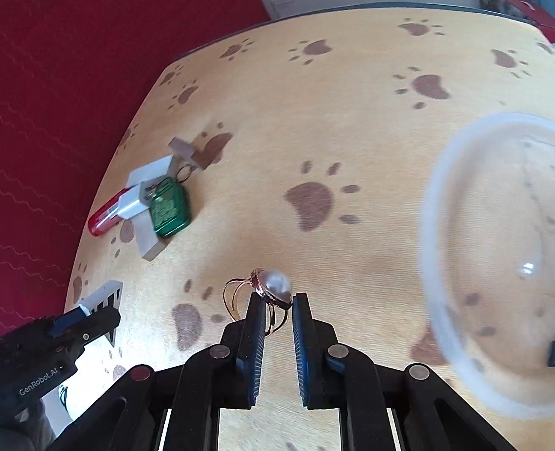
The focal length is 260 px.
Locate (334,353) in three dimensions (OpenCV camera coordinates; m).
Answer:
(0.018, 0.040, 0.075)

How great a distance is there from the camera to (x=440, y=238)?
163mm

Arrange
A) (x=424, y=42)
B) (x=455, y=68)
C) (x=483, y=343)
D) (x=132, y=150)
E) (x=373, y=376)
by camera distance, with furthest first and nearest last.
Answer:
(x=132, y=150) > (x=424, y=42) > (x=455, y=68) > (x=483, y=343) > (x=373, y=376)

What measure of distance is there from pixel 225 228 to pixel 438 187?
181mm

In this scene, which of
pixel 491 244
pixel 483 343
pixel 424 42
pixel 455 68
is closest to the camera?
pixel 483 343

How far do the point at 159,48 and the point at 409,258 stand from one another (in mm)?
704

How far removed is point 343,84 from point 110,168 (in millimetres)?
406

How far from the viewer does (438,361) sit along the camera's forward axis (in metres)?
0.134

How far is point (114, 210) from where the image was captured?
0.983 ft

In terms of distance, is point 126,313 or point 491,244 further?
point 126,313

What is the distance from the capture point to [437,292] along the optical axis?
0.412 feet

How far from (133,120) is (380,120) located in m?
0.463

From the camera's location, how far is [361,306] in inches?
6.71

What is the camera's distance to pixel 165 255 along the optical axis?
0.261 m

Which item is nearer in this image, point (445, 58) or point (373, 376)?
point (373, 376)

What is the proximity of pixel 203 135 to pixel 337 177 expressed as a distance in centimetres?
18.9

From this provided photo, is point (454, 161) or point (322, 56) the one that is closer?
point (454, 161)

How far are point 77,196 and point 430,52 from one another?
22.56 inches

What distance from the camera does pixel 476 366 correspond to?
12.0cm

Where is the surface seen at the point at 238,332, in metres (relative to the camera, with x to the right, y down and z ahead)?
(-0.014, 0.039, 0.091)

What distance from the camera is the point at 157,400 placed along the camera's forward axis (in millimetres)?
59

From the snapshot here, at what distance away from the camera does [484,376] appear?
11.5 centimetres

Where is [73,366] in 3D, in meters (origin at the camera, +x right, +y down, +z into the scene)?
(-0.141, 0.095, 0.121)
